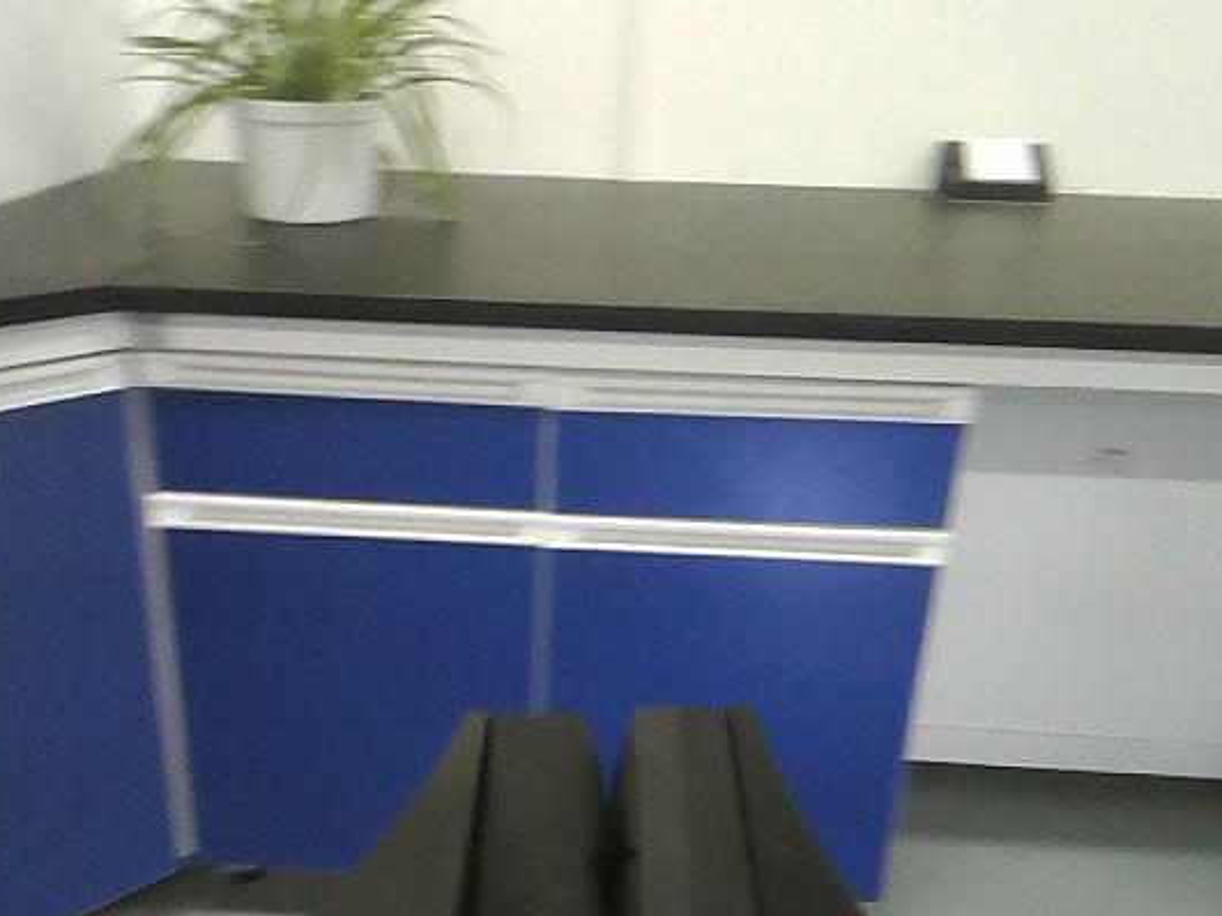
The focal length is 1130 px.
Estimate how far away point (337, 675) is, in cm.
119.2
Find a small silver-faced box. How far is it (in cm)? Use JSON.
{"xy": [993, 166], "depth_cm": 158.0}
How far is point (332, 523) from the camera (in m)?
1.122
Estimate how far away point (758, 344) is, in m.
1.010
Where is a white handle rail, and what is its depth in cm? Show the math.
Location: (546, 530)
Edges: (147, 510), (947, 549)
Size in pixels = sqrt((947 - 147)**2 + (549 - 510)**2) = 801 px
Physical size ~ 78.2 cm
Depth = focal length * physical size / size in pixels = 1130 * 78.2 / 801 = 110.3 cm
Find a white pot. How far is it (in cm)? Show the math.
Location: (314, 116)
Edges: (240, 163), (378, 163)
Size in pixels = 378 - 240 = 138 px
Physical size ~ 15.4 cm
Depth = focal length * physical size / size in pixels = 1130 * 15.4 / 138 = 126.1 cm
